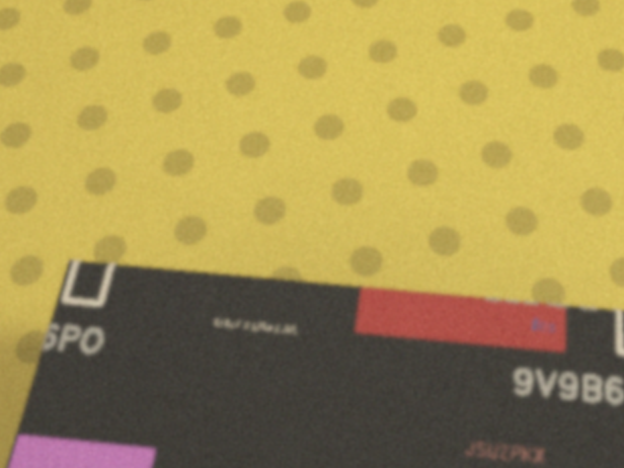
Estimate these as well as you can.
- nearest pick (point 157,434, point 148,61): point 157,434
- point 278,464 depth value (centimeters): 13
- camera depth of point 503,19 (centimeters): 20
